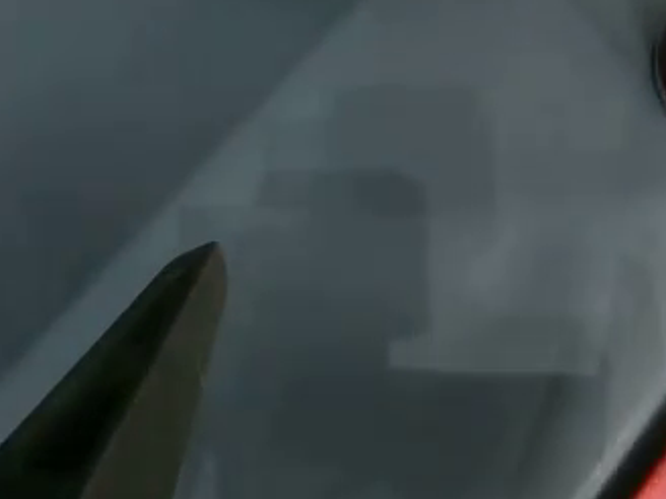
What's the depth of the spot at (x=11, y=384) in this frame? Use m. 0.19 meters from the camera.
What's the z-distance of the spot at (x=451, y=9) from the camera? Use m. I'd estimate 0.20 meters.
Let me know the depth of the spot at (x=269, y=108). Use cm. 20 centimeters, roughly.
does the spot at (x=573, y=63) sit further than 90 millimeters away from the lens Yes
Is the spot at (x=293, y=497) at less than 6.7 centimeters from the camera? No
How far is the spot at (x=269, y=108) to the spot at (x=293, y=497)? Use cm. It comes to 11 centimeters.
